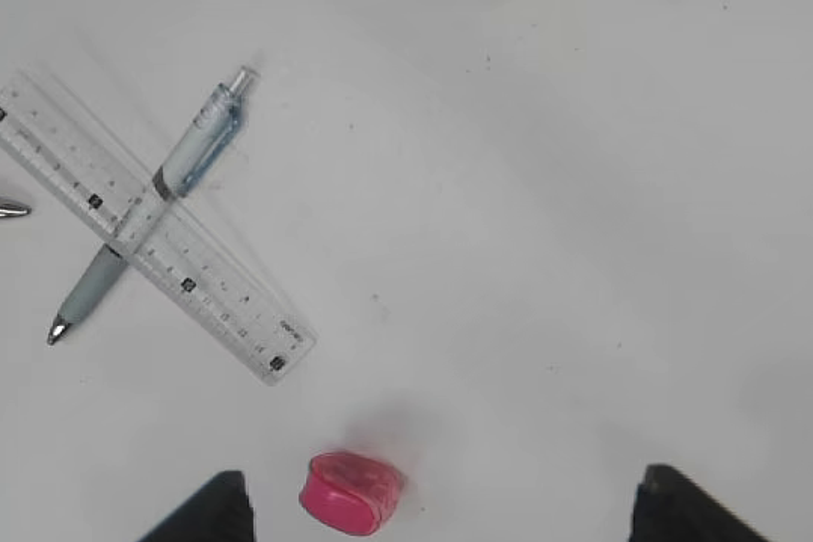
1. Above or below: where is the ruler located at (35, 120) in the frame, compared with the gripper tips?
In the frame, the ruler located at (35, 120) is above the gripper tips.
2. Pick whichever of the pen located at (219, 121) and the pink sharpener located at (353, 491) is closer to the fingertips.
The pink sharpener is closer.
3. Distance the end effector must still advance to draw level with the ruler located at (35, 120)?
It's 22 cm.
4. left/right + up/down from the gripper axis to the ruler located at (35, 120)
16 cm left and 3 cm up to line up with the ruler located at (35, 120).
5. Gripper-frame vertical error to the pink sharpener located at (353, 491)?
The gripper's vertical error to the pink sharpener located at (353, 491), expressed in its own frame, is 11 cm down.
